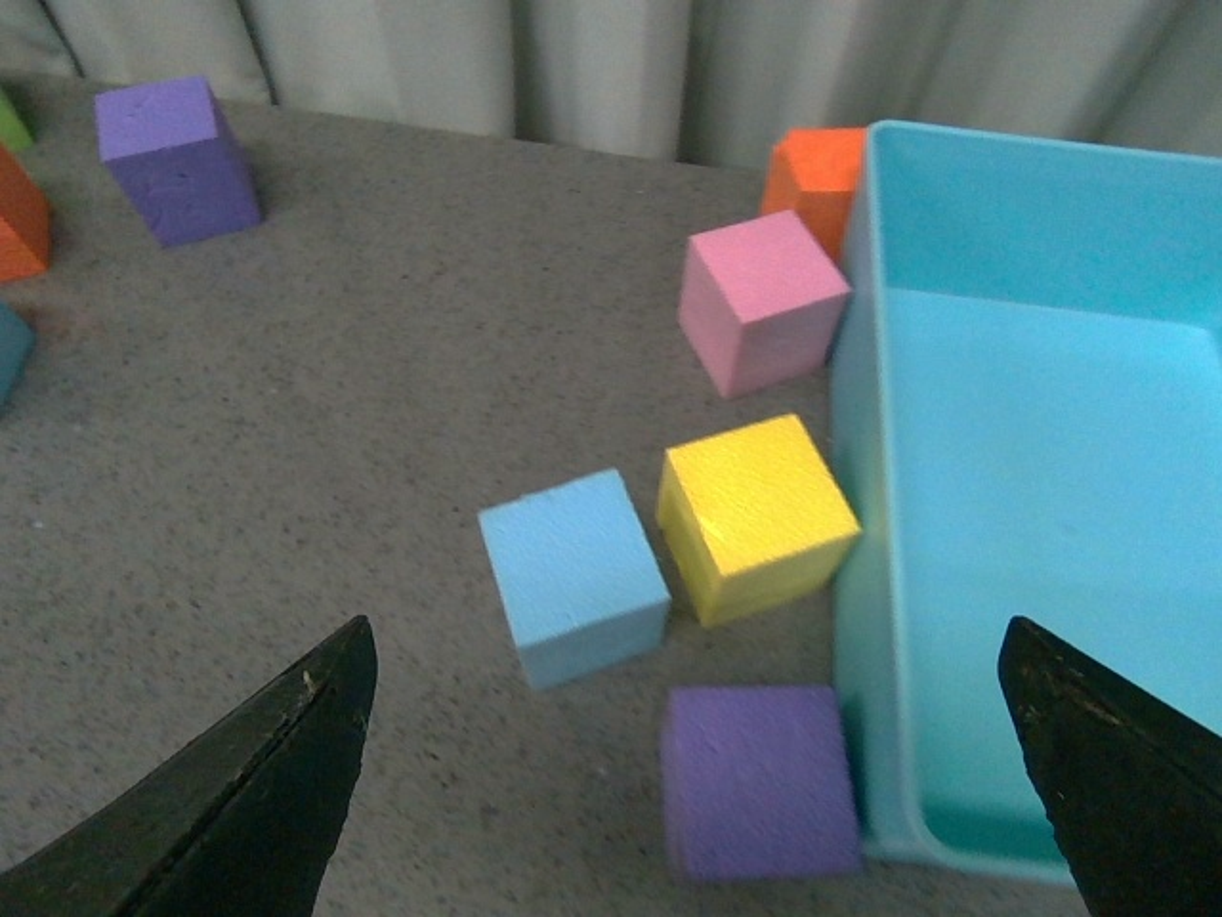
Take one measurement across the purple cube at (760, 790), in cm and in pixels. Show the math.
Actual size ~ 5.9 cm
Opposite edges: (755, 687), (765, 878)
Size in the image = sqrt((765 - 755)**2 + (878 - 687)**2) = 191 px
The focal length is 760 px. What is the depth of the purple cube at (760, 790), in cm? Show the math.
Depth = focal length * actual size / size in the image = 760 * 5.9 / 191 = 23.5 cm
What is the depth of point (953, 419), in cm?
39.6
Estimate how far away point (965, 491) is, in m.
0.373
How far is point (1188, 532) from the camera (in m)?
0.367
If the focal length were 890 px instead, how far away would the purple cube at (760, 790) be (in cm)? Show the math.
Depth = focal length * actual size / size in the image = 890 * 5.9 / 191 = 27.5 cm
